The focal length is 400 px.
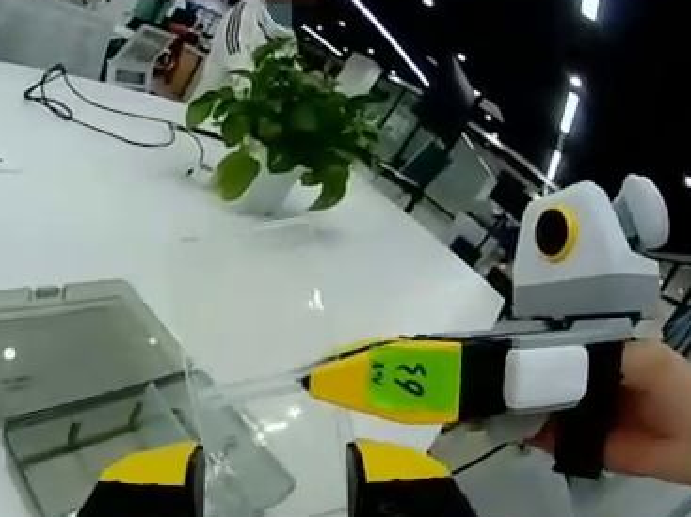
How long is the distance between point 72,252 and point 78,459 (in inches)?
9.21

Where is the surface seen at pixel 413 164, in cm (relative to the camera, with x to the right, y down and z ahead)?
(37.8, -50.7, 209.8)

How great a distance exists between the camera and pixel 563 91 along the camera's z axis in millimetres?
3900

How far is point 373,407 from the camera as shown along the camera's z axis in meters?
0.115

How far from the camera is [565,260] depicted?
0.544 ft

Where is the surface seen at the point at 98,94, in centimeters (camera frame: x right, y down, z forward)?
(-59.9, -42.5, 79.3)

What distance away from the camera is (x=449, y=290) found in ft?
3.718

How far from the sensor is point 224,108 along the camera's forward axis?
62.0 cm

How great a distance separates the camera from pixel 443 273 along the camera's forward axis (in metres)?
1.275

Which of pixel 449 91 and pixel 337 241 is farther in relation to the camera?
pixel 449 91

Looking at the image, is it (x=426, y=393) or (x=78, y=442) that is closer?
(x=426, y=393)

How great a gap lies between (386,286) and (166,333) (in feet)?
1.910

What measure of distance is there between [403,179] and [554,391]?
205.7 cm

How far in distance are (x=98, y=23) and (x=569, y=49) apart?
13.414ft

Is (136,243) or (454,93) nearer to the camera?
(136,243)

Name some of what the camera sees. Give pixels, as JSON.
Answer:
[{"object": "divider", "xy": [260, 429]}]

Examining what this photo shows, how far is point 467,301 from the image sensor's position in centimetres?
118.7

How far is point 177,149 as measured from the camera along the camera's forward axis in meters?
0.775
